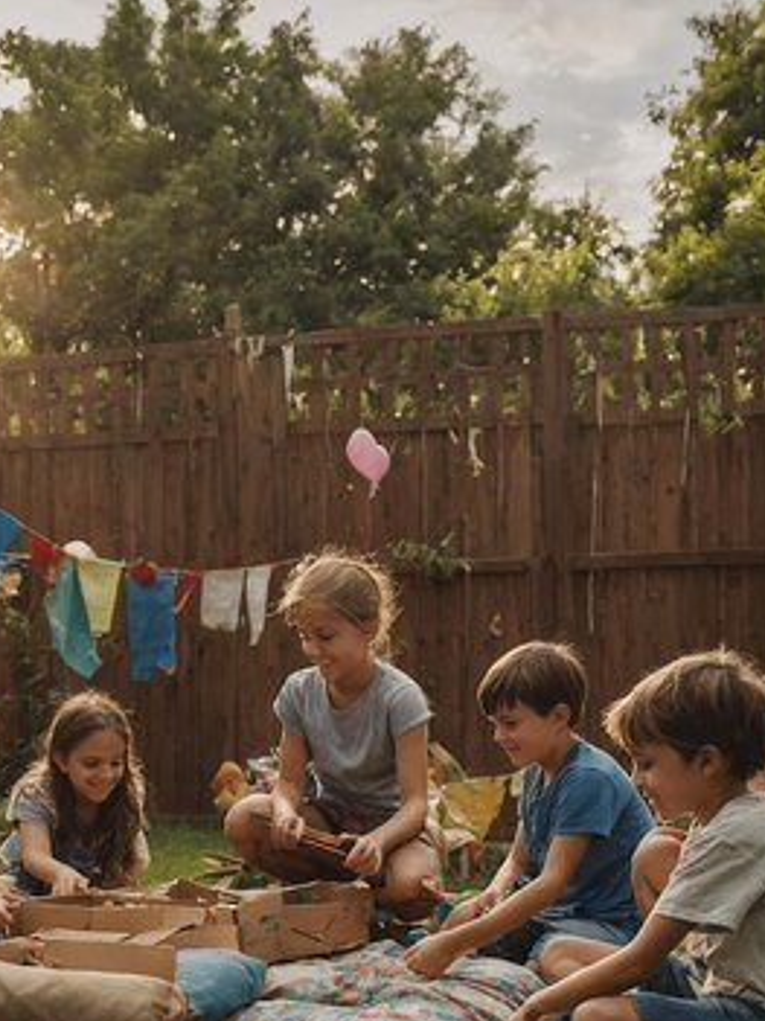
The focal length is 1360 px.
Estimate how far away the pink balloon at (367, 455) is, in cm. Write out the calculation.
Edges: (348, 435), (385, 477)
Physical size ≈ 30.6 cm
Size in pixels = √((385 − 348)² + (477 − 435)²) = 56 px
Depth = focal length × physical size / size in pixels = 1360 × 30.6 / 56 = 743.1 cm
